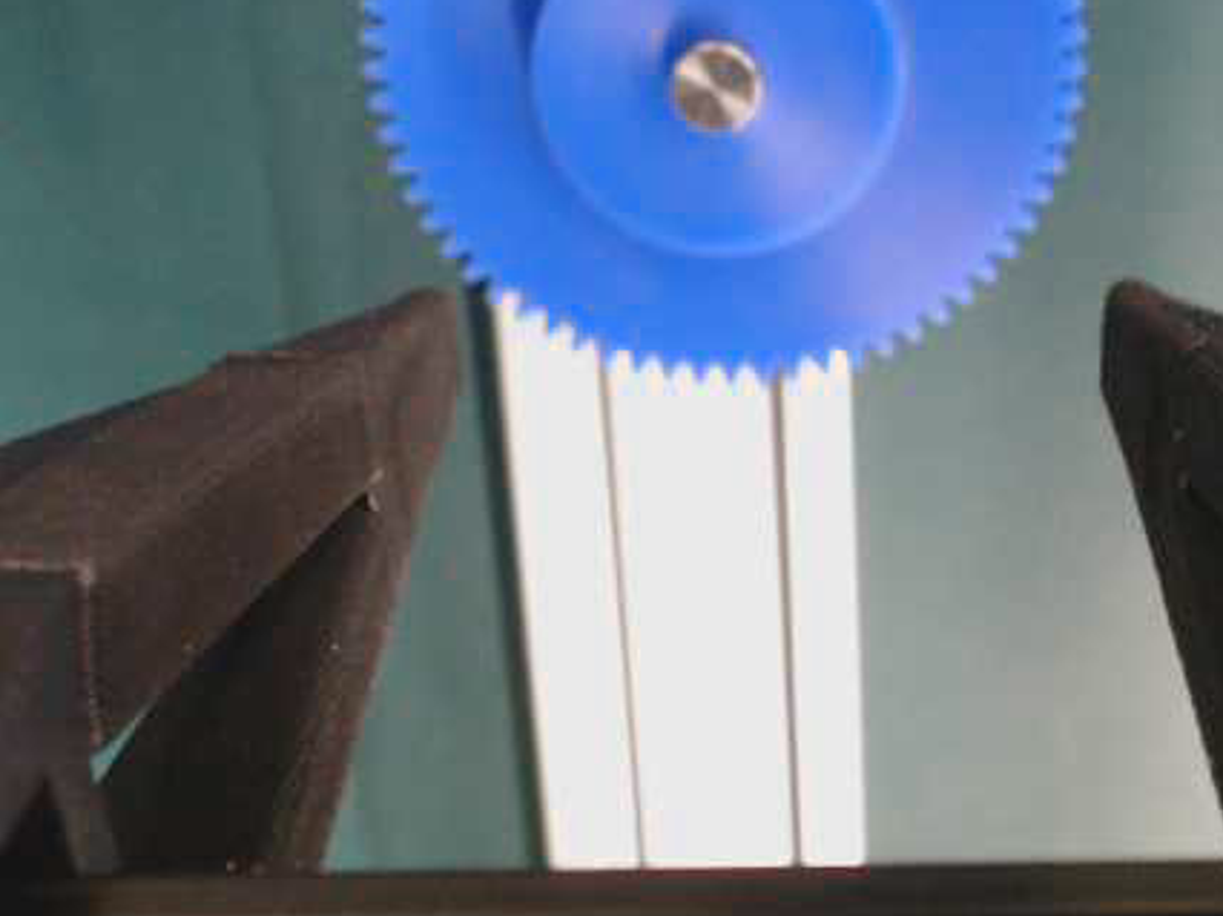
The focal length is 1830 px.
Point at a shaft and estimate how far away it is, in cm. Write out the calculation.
Location: (716, 87)
Edges: (673, 86), (762, 86)
Span in the image = 762 − 673 = 89 px
Physical span ≈ 1.2 cm
Distance = focal length × physical span ÷ span in the image = 1830 × 1.2 ÷ 89 = 24.7 cm
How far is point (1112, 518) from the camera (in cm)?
36.9
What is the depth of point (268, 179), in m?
0.346
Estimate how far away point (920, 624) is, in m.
0.377
